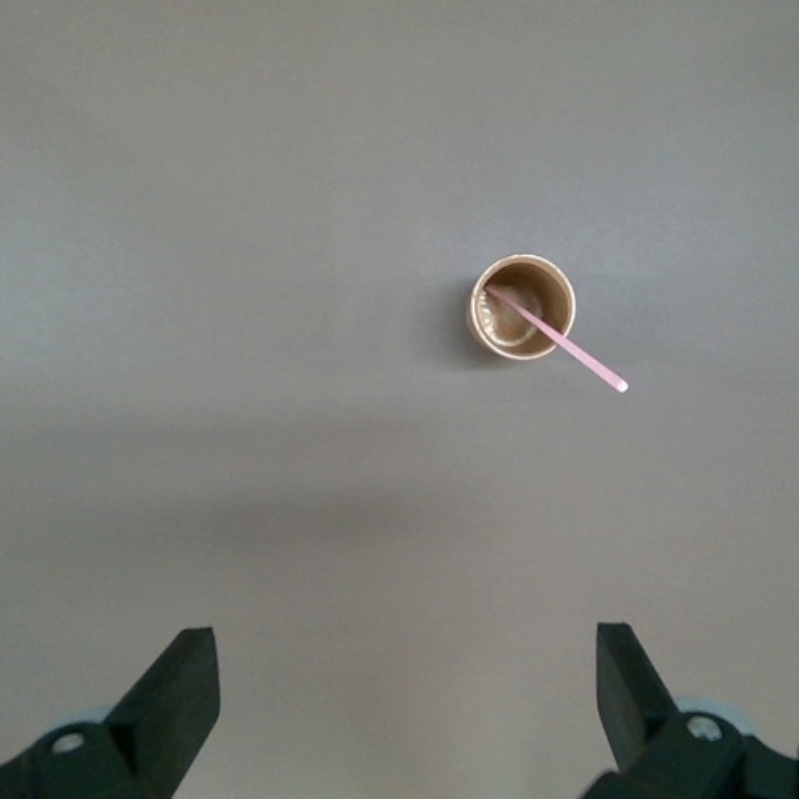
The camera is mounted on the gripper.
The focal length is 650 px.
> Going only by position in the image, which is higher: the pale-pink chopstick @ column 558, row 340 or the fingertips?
The pale-pink chopstick @ column 558, row 340.
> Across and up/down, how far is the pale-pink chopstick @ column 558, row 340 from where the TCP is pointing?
Right 0.098 m / up 0.068 m.
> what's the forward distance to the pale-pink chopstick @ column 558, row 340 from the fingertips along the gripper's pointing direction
0.346 m.
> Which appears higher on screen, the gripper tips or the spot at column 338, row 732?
The gripper tips.
